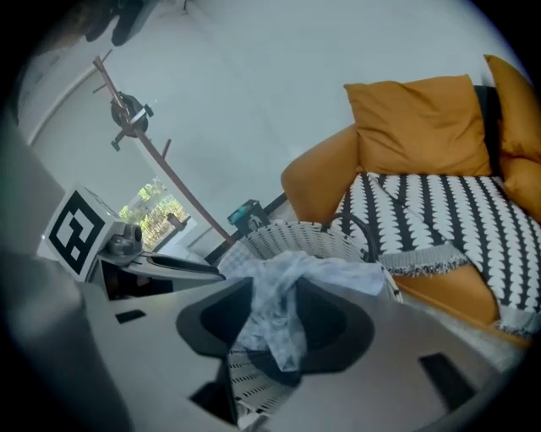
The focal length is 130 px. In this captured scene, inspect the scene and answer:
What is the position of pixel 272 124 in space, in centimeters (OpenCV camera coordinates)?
(-0.3, -81.1, 97.0)

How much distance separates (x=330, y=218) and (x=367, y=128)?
332 millimetres

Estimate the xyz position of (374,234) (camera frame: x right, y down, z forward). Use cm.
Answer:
(22.0, 3.7, 23.4)

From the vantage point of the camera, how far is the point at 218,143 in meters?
0.892

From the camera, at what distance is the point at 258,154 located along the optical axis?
106.8 centimetres

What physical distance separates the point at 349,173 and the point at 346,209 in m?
0.150

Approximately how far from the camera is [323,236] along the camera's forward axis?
288 mm

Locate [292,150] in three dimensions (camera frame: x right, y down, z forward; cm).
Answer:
(17.6, -59.2, 104.9)

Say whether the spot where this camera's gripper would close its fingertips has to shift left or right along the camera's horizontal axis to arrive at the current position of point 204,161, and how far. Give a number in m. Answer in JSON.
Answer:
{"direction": "left", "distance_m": 0.529}

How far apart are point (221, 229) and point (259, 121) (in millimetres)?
984

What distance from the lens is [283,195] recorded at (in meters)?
1.306

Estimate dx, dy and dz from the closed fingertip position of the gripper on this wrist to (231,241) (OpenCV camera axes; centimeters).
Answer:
(-22.3, 8.2, 57.1)

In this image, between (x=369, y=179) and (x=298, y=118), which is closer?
(x=369, y=179)

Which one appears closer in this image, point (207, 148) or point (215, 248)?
point (207, 148)

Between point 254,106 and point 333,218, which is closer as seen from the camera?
point 333,218

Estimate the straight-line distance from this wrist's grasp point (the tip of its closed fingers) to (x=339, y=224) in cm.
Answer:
26.2

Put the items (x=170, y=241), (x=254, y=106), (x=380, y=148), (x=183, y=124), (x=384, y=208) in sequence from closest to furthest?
(x=384, y=208) → (x=380, y=148) → (x=183, y=124) → (x=254, y=106) → (x=170, y=241)

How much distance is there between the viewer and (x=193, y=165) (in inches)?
33.41

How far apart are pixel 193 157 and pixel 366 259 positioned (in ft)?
3.710

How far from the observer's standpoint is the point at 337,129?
660 millimetres

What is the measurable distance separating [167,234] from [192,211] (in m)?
0.505

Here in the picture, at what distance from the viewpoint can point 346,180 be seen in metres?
0.372

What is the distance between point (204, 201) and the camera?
0.956 m

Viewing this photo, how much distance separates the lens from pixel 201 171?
0.889m

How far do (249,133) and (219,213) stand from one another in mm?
741

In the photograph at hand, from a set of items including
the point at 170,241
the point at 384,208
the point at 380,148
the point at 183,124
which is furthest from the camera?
the point at 170,241

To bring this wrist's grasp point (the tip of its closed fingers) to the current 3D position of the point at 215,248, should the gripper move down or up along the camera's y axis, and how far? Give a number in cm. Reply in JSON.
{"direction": "down", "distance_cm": 23.5}
